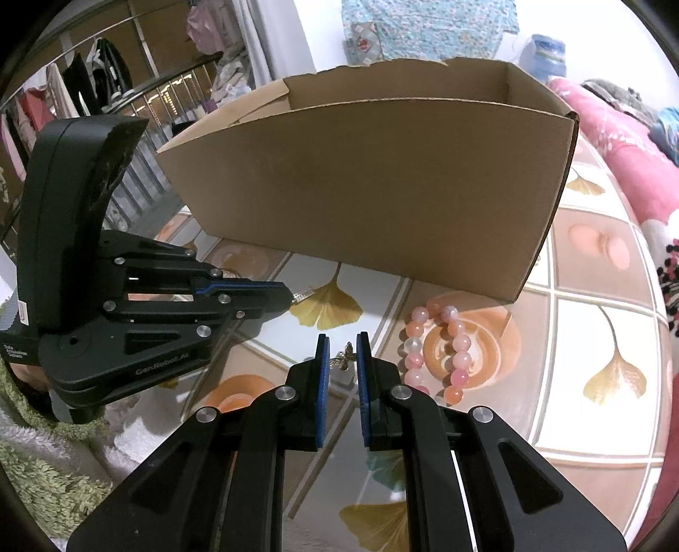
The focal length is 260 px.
What's the camera depth reading for the surface at 412,421, in cm? Round it.

6 cm

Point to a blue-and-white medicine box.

blue-and-white medicine box not found

